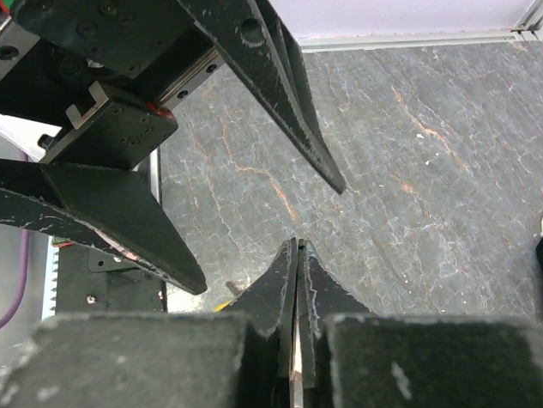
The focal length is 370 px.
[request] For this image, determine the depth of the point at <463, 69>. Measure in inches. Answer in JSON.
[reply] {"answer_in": 24.0}
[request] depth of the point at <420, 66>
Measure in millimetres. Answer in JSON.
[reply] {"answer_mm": 609}
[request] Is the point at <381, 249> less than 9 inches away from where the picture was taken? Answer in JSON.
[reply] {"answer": false}
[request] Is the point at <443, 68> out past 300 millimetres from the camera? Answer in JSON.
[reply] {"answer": true}
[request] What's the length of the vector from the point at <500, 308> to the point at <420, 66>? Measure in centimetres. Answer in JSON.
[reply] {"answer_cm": 40.3}
